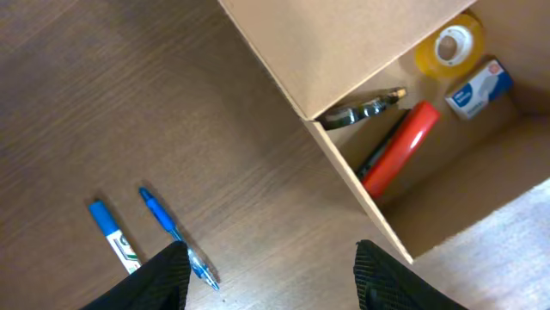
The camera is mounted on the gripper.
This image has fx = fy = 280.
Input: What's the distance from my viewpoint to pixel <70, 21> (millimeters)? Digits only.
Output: 281
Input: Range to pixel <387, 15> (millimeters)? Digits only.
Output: 185
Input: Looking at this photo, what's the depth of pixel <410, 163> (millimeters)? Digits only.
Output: 296
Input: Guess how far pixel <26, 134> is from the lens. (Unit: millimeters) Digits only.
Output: 303
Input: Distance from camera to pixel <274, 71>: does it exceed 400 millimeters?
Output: No.
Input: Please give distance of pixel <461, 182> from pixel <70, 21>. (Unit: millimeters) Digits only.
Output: 412
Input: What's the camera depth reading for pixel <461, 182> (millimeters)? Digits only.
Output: 251
